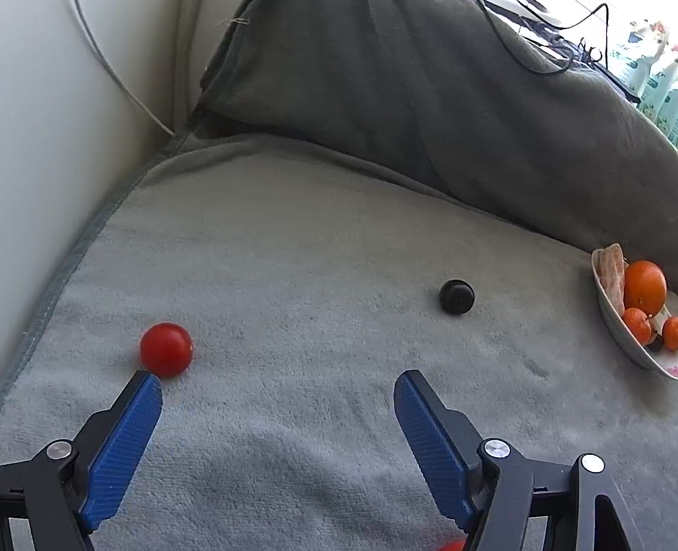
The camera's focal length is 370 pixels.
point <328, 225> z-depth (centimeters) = 27
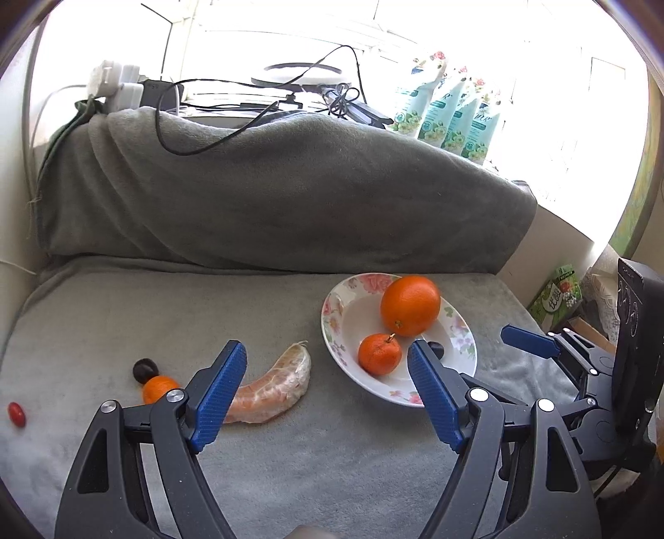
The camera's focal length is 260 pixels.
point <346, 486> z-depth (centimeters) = 14
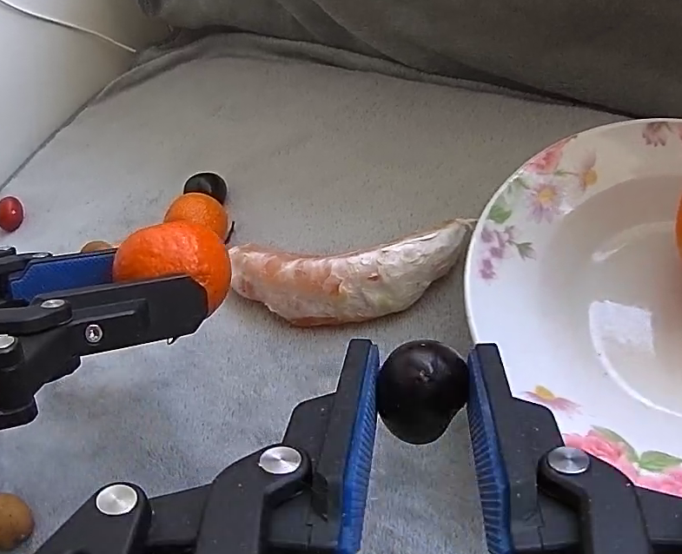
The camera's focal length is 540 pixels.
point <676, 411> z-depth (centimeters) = 15
